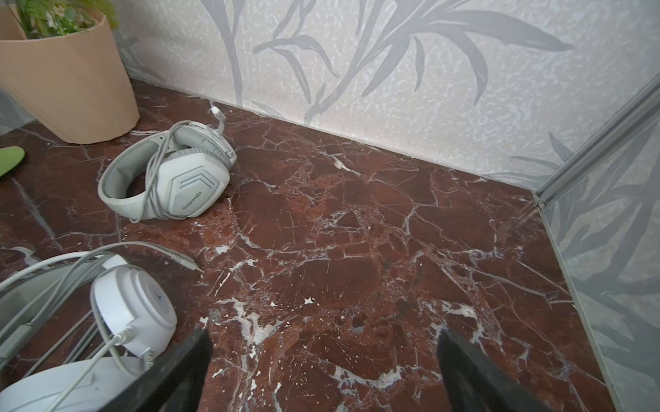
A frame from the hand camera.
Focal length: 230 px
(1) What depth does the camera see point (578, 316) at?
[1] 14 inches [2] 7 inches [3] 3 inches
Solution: 1
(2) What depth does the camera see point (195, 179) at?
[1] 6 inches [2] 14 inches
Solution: 2
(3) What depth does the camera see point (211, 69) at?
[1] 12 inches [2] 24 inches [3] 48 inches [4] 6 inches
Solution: 2
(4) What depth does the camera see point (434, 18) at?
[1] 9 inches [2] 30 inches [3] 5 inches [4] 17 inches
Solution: 4
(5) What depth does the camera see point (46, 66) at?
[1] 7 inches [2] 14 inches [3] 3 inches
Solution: 2
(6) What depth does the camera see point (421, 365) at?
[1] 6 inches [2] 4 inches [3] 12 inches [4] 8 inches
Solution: 3
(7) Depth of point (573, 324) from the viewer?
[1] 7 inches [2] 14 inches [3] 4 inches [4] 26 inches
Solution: 2
